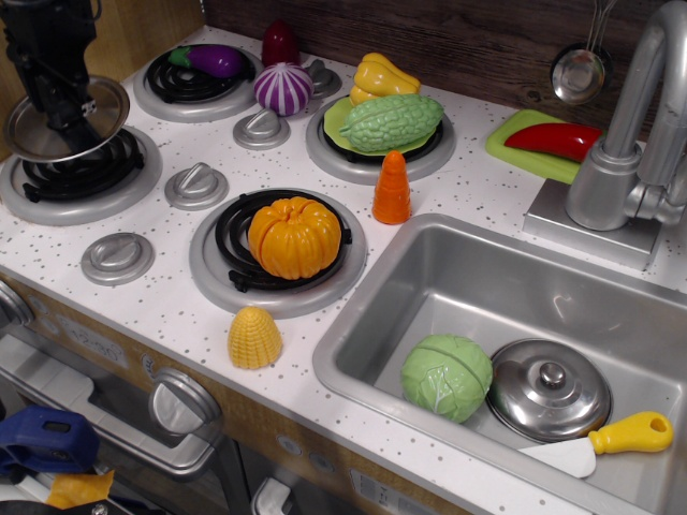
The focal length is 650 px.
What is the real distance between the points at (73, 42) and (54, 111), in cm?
5.0
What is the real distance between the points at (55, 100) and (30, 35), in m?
0.046
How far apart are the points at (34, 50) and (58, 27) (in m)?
0.022
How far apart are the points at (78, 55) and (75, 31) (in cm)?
1.7
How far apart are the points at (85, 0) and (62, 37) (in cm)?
2.9
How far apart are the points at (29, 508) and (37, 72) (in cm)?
33.4
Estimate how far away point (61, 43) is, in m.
0.445
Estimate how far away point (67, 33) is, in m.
0.443
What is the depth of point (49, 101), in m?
0.458
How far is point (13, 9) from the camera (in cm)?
42.0
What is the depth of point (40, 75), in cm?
48.4
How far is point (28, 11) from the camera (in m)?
0.412
